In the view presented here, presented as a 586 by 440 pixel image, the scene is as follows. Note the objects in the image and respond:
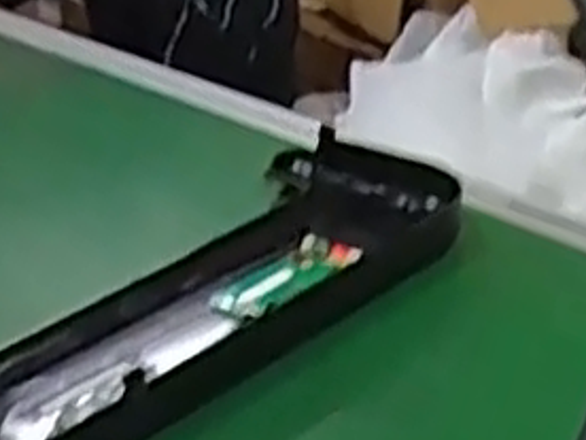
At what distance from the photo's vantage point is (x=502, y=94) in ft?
6.011

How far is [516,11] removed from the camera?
200.5cm

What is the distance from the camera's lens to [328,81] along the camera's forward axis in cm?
225.1

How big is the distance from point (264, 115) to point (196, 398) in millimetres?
1282

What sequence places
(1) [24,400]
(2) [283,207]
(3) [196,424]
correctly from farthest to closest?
(2) [283,207] > (1) [24,400] > (3) [196,424]

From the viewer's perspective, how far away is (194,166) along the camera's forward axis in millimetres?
1999

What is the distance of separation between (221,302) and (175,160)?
1.060 metres

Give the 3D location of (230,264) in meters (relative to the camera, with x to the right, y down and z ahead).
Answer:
(-0.047, 0.034, 1.001)

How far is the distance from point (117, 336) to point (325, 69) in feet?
4.621

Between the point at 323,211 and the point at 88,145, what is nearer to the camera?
the point at 323,211

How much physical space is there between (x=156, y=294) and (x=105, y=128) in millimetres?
995

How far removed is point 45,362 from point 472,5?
4.192 feet

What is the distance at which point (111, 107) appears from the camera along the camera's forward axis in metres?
1.902

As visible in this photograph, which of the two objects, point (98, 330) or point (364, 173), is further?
point (364, 173)

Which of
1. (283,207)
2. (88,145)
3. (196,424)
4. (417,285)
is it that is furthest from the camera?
(88,145)

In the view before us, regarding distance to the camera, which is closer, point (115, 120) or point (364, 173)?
point (364, 173)

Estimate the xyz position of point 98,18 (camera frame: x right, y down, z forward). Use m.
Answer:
(-0.302, -0.314, 2.050)

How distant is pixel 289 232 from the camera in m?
1.075

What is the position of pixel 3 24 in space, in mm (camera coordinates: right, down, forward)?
(-430, -290, 1965)

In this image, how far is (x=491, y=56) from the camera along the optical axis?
187.4cm

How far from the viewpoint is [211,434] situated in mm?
771

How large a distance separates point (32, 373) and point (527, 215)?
42.1 cm

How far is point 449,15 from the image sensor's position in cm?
202.3
